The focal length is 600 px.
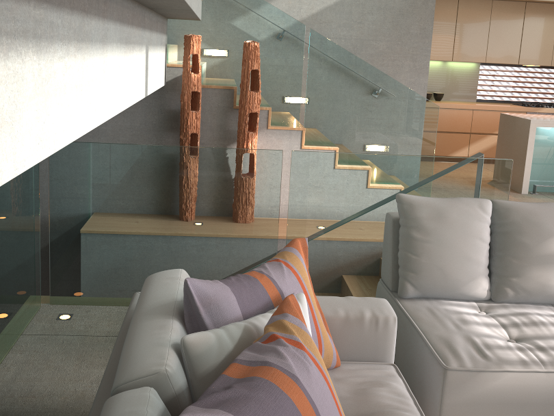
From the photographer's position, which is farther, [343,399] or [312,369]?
[343,399]

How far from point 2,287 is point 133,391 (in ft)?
5.73

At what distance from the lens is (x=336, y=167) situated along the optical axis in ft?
11.6

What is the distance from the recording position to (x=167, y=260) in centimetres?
360

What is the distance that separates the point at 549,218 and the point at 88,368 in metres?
2.35

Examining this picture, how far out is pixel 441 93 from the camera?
956cm

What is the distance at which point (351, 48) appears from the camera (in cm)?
675

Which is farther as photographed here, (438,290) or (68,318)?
(68,318)

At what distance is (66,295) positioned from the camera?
3.60m

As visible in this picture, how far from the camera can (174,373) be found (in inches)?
60.2

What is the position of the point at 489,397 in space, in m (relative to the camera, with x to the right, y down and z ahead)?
(0.81, 0.72, 2.39)

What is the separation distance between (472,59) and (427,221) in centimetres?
703

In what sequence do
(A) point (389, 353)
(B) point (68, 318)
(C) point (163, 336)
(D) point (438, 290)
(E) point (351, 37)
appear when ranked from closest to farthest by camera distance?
(C) point (163, 336), (A) point (389, 353), (D) point (438, 290), (B) point (68, 318), (E) point (351, 37)

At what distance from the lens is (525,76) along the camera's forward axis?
9.87 metres

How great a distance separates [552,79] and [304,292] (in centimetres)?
928

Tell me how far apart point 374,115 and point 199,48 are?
1.74 metres

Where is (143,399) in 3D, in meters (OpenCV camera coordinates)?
(-0.30, 0.43, 1.40)

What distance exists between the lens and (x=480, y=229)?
2.98 metres

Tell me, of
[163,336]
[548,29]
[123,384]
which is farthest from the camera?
[548,29]

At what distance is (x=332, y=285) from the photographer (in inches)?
147

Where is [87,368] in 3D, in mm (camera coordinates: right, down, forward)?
(-910, 765, 2952)

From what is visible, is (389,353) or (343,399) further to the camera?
(389,353)

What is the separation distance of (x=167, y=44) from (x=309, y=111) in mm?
1429
